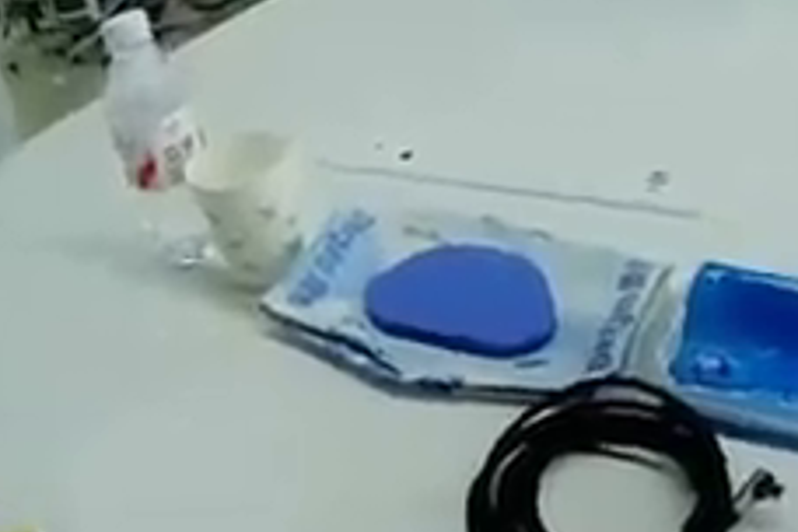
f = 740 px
Measure the cup at (250,176) for me, longest side. Give it in cm.

9.6

